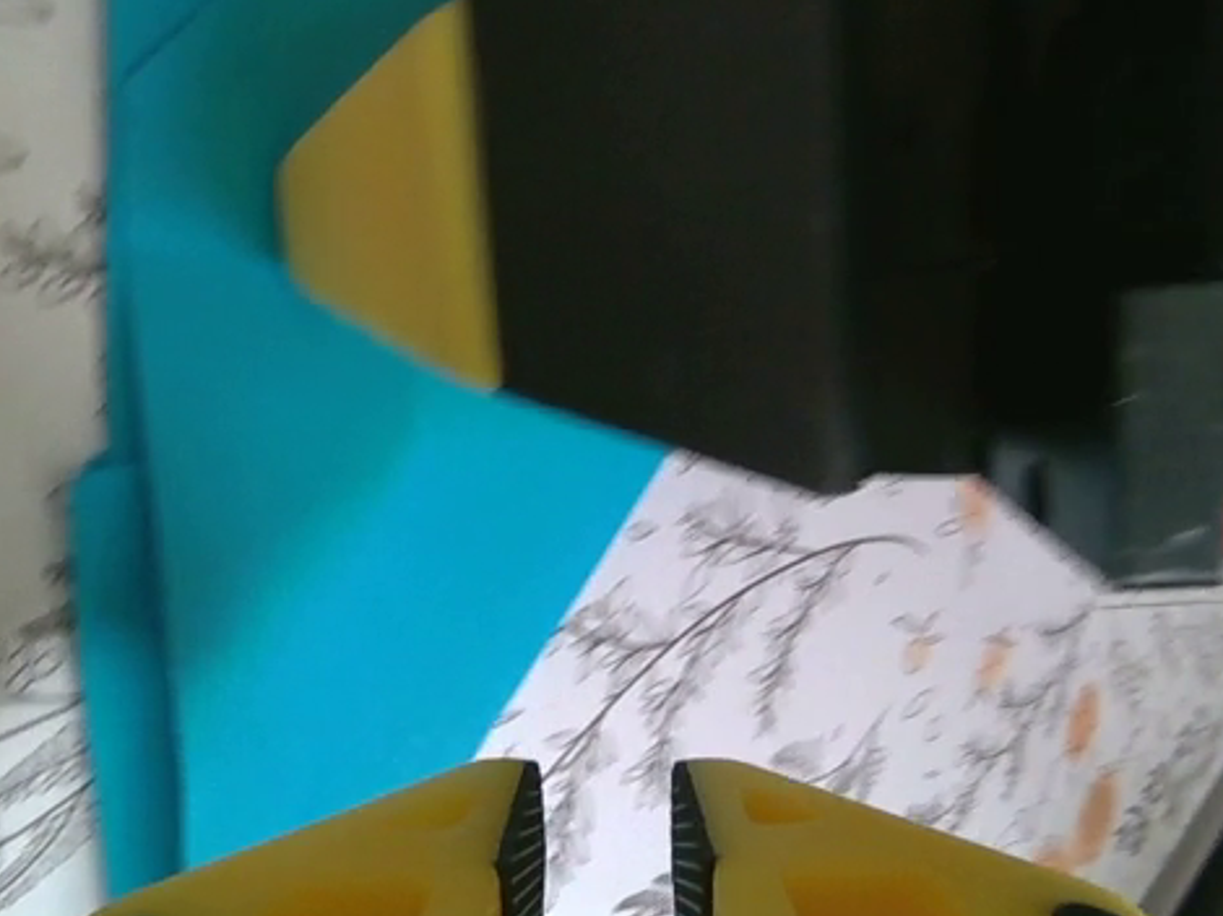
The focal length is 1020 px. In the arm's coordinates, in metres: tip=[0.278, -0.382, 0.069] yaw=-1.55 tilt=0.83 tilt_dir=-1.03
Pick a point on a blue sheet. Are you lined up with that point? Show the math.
Blue sheet: at (376, 532)
Going straight down, the gripper lands at: (326, 675)
Error right in the picture ≈ 0.007 m
Error up in the picture ≈ 0.018 m
Picture right, in the arm's axes = (cos(yaw), sin(yaw)) = (cos(-1.55), sin(-1.55)) = (0.021, -1.000)
Picture up, in the arm's axes = (-sin(yaw), cos(yaw)) = (1.000, 0.021)
Move = error right * picture right + error up * picture up = 0.007 * (0.021, -1.000) + 0.018 * (1.000, 0.021) = (0.018, -0.007) m
New position = tip + move = (0.278, -0.382) + (0.018, -0.007) = (0.296, -0.389) m
Distance to move = sqrt(0.018^2 + (-0.007)^2) = 0.019 m
Lined up (within 0.02 m)? 0.019 < 0.02, so yes
